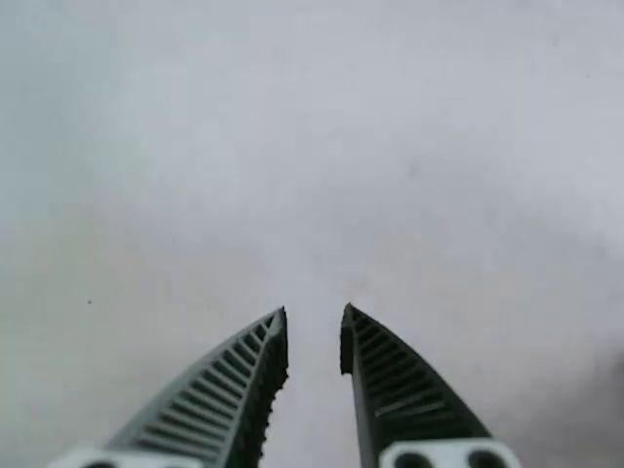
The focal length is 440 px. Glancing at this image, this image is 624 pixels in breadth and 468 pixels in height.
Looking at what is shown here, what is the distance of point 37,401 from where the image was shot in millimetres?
166

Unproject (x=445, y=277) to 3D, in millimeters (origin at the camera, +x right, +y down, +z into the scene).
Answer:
(62, 21, 193)

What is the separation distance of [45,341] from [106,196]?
0.198ft

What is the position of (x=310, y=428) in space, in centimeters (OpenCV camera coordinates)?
(0.3, 7.9, 17.6)

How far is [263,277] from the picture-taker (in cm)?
18.4

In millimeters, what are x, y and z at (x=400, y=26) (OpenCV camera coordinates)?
(46, -95, 210)

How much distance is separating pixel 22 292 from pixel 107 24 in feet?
0.384

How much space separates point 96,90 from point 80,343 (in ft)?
0.340

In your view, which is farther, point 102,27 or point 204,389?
point 102,27

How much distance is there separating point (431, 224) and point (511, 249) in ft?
0.125

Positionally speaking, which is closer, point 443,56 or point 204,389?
point 204,389

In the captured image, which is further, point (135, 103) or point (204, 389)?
point (135, 103)

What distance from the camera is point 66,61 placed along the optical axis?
18.8 cm

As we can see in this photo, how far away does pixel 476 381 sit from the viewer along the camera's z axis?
0.187 meters

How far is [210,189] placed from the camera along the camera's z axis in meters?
0.187

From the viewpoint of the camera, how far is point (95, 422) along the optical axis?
0.168m

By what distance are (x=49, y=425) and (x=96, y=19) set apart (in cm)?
16.6

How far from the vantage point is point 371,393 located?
88 millimetres

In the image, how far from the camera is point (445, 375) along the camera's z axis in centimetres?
18.7

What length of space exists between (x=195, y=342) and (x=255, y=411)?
90 mm

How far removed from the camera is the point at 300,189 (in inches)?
7.54
